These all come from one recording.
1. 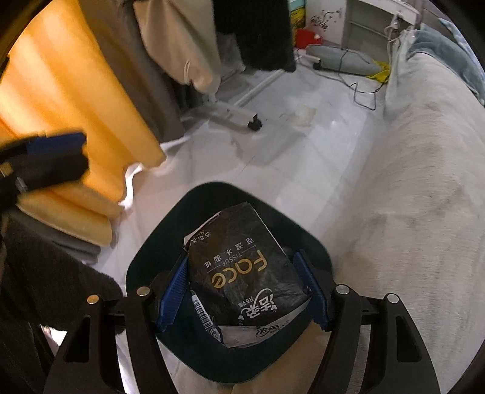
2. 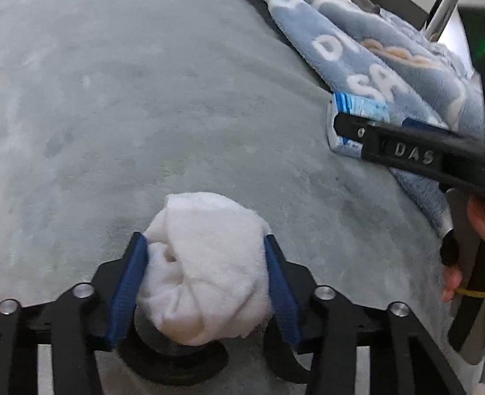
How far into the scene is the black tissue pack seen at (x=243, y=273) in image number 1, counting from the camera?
3.5in.
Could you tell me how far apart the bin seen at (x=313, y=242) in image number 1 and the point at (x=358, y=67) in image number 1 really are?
45.3in.
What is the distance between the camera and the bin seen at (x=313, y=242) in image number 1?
7.7in.
